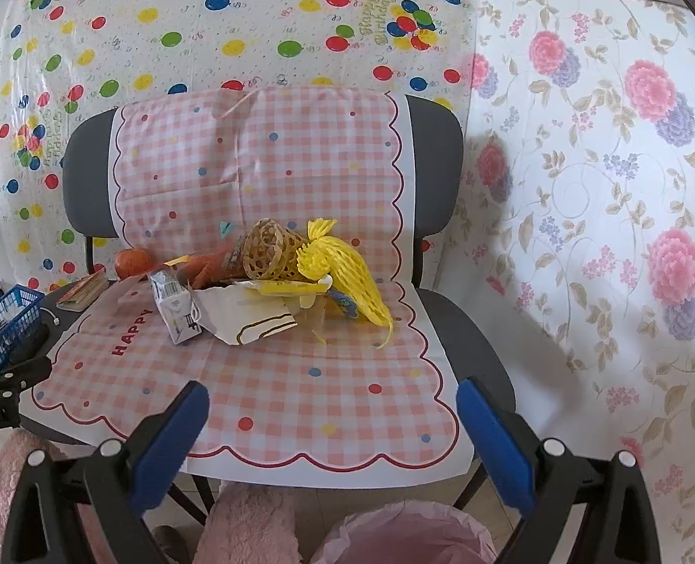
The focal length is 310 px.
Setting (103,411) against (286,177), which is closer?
(103,411)

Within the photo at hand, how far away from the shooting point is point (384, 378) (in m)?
0.349

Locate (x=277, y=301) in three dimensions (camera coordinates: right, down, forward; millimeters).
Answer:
(-93, 25, 400)

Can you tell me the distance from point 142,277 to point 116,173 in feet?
0.718

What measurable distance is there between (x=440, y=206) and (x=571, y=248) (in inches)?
10.43

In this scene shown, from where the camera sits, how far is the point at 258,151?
0.471m

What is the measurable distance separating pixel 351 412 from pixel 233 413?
0.403 feet

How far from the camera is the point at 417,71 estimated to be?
2.010 ft

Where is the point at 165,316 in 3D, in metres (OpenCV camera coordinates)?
(-0.214, 0.039, 0.316)

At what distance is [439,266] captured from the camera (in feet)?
3.053

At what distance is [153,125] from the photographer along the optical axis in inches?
17.05

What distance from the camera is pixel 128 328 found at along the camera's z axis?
366 millimetres

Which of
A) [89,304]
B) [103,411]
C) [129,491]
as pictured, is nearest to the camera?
[129,491]

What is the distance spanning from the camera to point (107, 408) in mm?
241

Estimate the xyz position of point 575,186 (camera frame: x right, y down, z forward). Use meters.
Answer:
(0.417, -0.180, 0.428)

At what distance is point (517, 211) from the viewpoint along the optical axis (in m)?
0.590

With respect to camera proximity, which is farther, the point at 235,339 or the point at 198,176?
the point at 198,176

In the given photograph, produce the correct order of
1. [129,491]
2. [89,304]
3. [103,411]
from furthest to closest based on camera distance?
[89,304] → [103,411] → [129,491]

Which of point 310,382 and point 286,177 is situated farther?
point 286,177

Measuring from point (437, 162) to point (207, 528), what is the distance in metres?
0.653

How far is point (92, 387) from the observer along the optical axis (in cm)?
26.0

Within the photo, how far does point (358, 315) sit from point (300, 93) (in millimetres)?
395

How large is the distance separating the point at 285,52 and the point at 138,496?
74.0 centimetres
